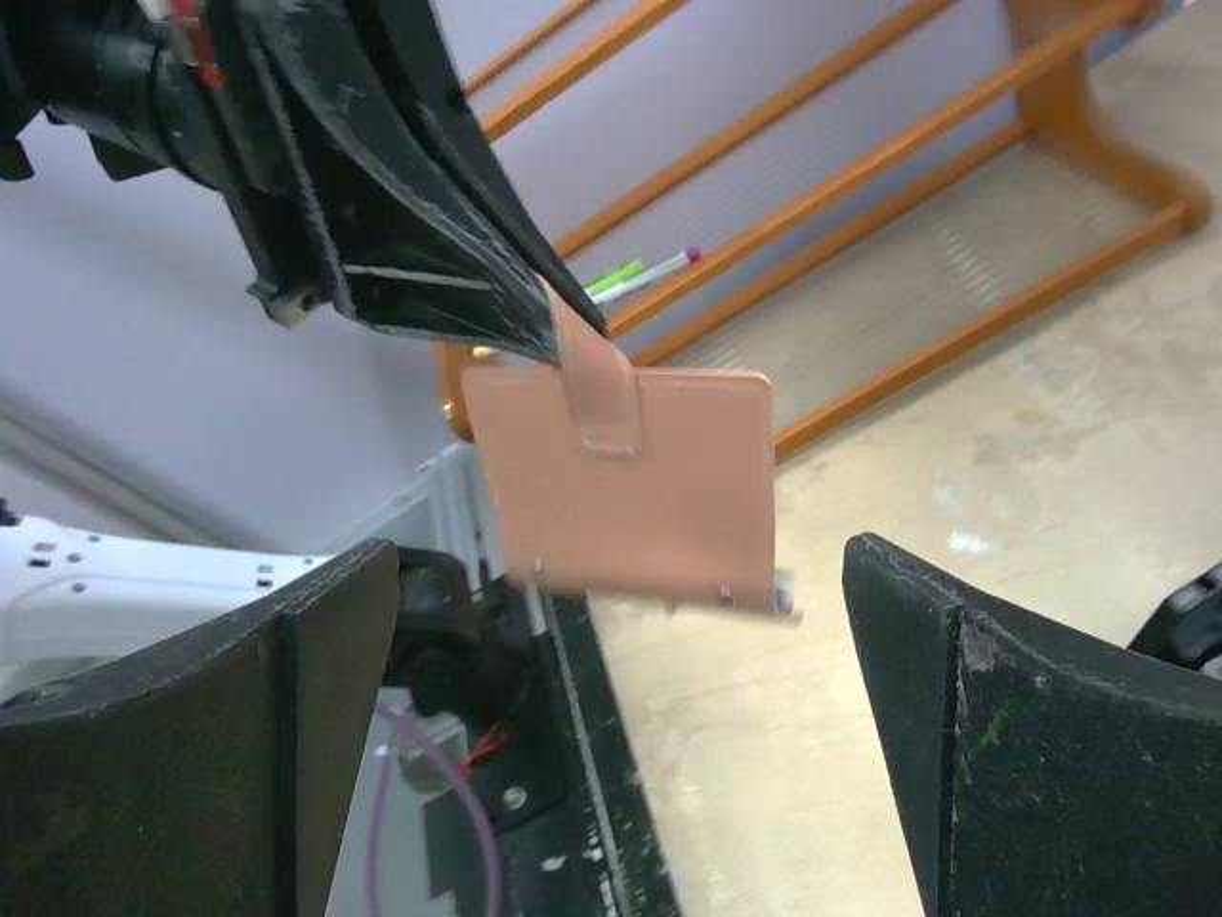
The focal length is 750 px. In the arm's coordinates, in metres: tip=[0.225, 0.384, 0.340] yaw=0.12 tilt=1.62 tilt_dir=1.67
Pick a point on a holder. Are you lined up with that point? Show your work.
Holder: pixel (631, 478)
Going straight down, the gripper lands at: (958, 889)
Error right in the image ≈ -0.027 m
Error up in the image ≈ 0.070 m
Image right, in the arm's axes = (cos(yaw), sin(yaw)) = (cos(0.12), sin(0.12)) = (0.993, 0.120)
Image up, in the arm's axes = (-sin(yaw), cos(yaw)) = (-0.120, 0.993)
Move = error right × image right + error up × image up = -0.027 × (0.993, 0.120) + 0.070 × (-0.120, 0.993) = (-0.035, 0.066) m
Target = tip + move = (0.225, 0.384) + (-0.035, 0.066) = (0.190, 0.450) m
Distance to move = √((-0.035)² + 0.066²) = 0.075 m
Lined up (within 0.02 m)? 0.075 ≥ 0.02, so no
